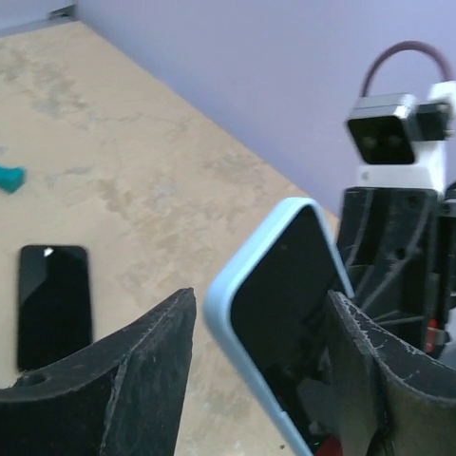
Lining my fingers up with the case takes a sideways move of 0.6 centimetres to the right.
